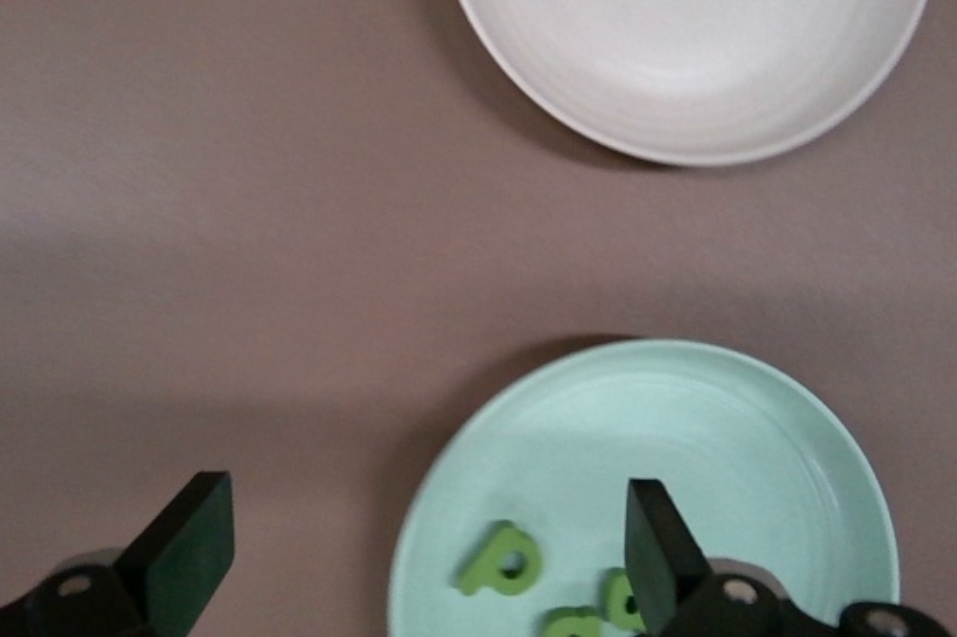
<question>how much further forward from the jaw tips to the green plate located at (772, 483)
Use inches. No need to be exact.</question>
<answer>4 in.</answer>
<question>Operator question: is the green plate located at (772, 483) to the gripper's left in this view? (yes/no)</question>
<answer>No.</answer>
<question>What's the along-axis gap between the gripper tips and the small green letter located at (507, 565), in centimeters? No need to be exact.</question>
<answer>10 cm.</answer>
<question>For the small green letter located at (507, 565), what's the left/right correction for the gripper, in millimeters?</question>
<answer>Right: 24 mm.</answer>
